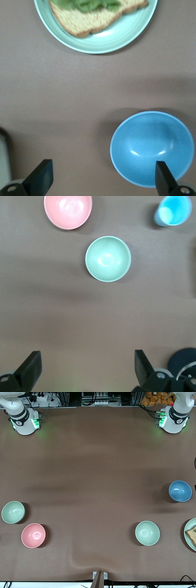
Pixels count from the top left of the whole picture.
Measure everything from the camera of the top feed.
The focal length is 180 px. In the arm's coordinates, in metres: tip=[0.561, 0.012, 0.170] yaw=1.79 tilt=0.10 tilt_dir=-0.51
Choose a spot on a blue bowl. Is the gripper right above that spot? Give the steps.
Blue bowl: at (152, 147)
Where the gripper would land: (116, 122)
Offset right in the image: about 0.069 m
Offset up in the image: about -0.045 m
Image right, in the arm's axes = (cos(yaw), sin(yaw)) = (cos(1.79), sin(1.79)) = (-0.217, 0.976)
Image up, in the arm's axes = (-sin(yaw), cos(yaw)) = (-0.976, -0.217)
Move = offset right * image right + offset up * image up = 0.069 * (-0.217, 0.976) + (-0.045) * (-0.976, -0.217) = (0.029, 0.077) m
Target = tip + move = (0.561, 0.012) + (0.029, 0.077) = (0.590, 0.089) m
Length of the move = sqrt(0.029^2 + 0.077^2) = 0.082 m
Lined up (within 0.02 m)? 0.082 >= 0.02, so no
